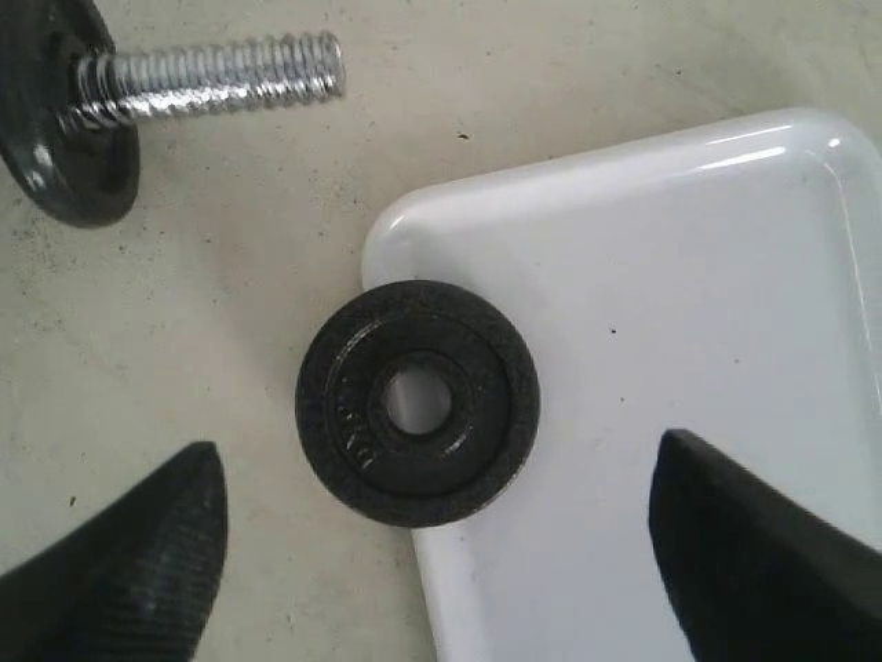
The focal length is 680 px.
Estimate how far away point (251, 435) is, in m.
0.279
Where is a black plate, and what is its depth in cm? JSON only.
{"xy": [416, 403], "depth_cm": 25.9}
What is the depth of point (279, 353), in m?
0.278
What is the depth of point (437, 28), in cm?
27.0
